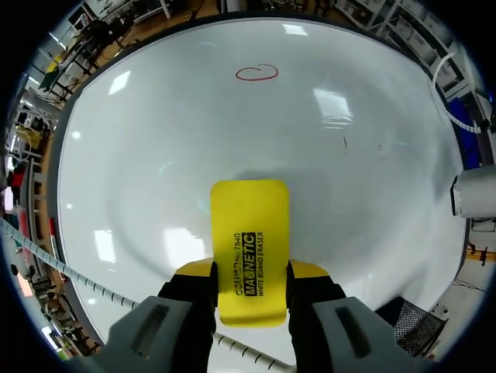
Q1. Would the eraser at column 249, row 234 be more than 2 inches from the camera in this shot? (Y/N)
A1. Y.

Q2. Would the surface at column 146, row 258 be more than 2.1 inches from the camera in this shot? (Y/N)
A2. Y.

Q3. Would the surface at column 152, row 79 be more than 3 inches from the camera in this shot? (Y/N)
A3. Y.

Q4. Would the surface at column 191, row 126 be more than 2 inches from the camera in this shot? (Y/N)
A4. Y.

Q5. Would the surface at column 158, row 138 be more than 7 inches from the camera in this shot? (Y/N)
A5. N.

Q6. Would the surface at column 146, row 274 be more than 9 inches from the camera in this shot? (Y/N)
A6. N.

